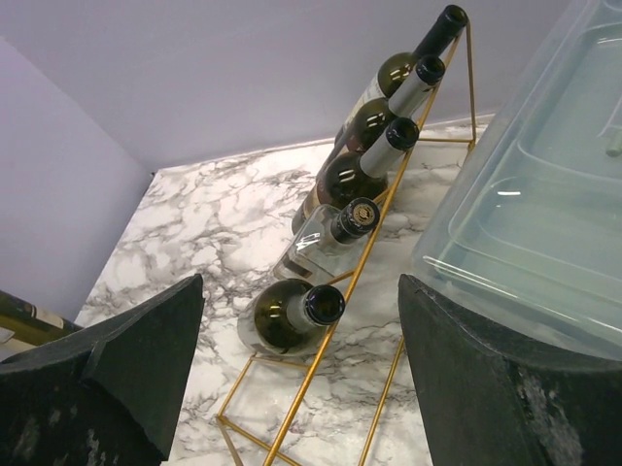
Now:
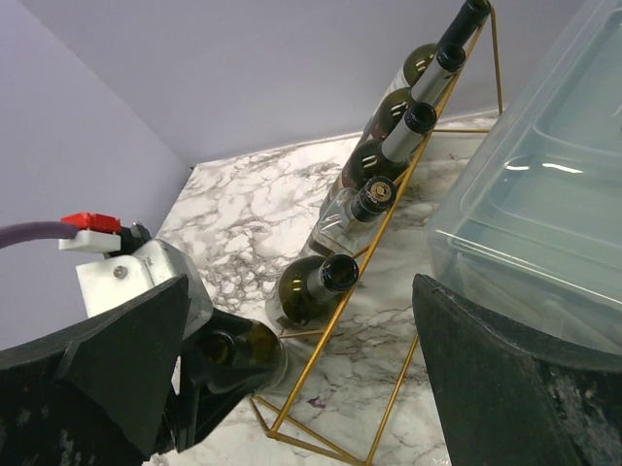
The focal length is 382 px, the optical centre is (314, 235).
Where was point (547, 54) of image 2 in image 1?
[526, 70]
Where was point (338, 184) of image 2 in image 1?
[313, 199]
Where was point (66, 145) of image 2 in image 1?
[10, 151]
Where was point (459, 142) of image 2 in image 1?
[432, 151]
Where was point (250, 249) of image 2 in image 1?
[218, 261]
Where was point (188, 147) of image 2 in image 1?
[148, 151]
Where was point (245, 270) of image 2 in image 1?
[213, 285]
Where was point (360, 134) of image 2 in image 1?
[331, 140]
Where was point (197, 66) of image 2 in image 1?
[158, 67]
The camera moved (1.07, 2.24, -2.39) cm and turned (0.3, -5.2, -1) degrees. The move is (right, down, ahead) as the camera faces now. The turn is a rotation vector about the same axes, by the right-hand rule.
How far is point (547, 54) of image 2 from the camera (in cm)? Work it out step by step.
Same point in image 1: (526, 70)
Lens distortion: small
With the camera's turn undone = (526, 70) rotated by (-0.3, 5.2, 1) degrees = (576, 67)
Disparity in x = 576 - 547 = 29 px
Pixels from centre = 576 - 314 = 262 px
Depth = (focal length × move right - pixels from centre × move ahead) / disparity = (382 × 1.07 - 262 × (-2.39)) / 29 = (408.74 - (-626.18)) / 29 = 1034.92 / 29 = 35.7 cm
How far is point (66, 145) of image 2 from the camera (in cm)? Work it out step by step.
Same point in image 1: (10, 151)
Lens distortion: small
With the camera's turn undone = (10, 151) rotated by (-0.3, 5.2, 1) degrees = (65, 154)
Disparity in y = 154 - 145 = 9 px, too small to triangulate
Depth by eye ≈ 76.4 cm
